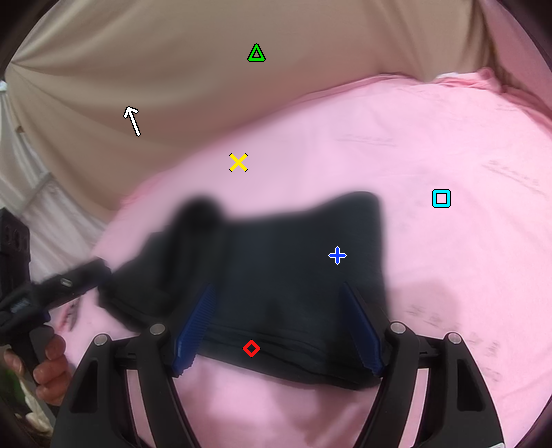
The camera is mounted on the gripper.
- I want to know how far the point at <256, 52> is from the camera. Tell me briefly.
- About 30.2 cm from the camera.
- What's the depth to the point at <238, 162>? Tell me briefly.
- Roughly 43.4 cm from the viewpoint.
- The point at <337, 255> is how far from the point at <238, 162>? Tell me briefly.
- Around 33.2 cm.
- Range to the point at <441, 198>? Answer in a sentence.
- It's about 16.3 cm away.
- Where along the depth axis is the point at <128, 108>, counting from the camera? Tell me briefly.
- 37.9 cm or so.
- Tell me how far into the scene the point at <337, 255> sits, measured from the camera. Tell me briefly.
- Estimated at 17.5 cm.
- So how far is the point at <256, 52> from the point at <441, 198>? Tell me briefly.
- 39.4 cm
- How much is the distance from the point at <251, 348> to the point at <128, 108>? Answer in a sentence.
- That's roughly 57.5 cm.
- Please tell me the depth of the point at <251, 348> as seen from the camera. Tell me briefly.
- Approximately 16.0 cm.
